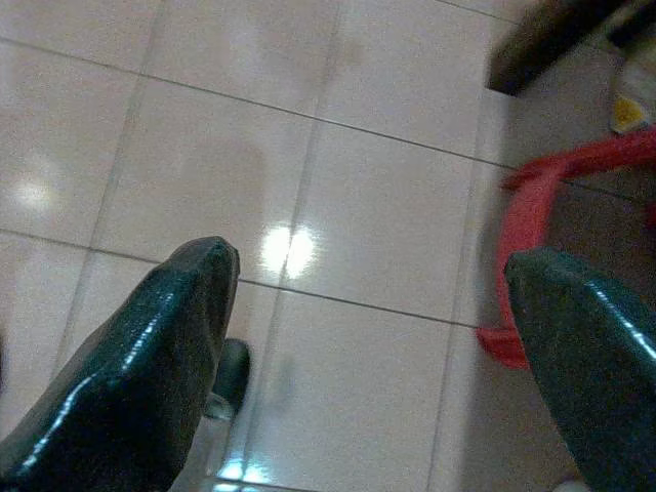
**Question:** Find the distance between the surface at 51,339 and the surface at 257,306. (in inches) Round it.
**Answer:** Approximately 12in.

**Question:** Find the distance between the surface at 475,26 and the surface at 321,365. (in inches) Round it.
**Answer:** Approximately 28in.

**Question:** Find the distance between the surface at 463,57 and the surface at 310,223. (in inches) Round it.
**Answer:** Approximately 18in.

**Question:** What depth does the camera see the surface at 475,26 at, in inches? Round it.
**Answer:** Roughly 32in.

